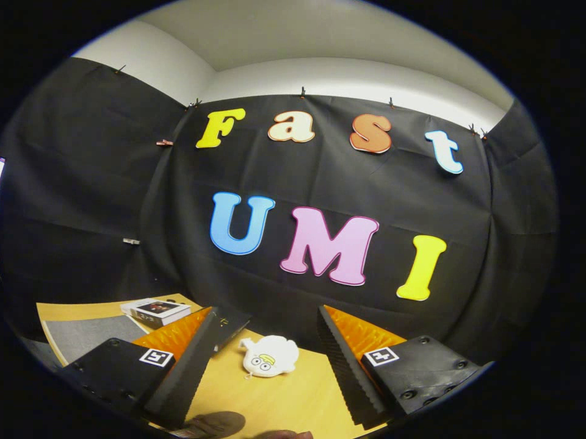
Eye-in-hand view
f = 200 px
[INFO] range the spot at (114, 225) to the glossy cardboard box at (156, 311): 0.733m
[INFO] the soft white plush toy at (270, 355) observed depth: 0.431m
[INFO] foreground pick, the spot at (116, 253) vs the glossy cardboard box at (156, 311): The glossy cardboard box at (156, 311)
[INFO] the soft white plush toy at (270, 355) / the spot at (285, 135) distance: 1.043m
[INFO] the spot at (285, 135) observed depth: 0.926m
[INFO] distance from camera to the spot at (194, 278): 0.874m
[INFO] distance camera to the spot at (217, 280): 0.863m
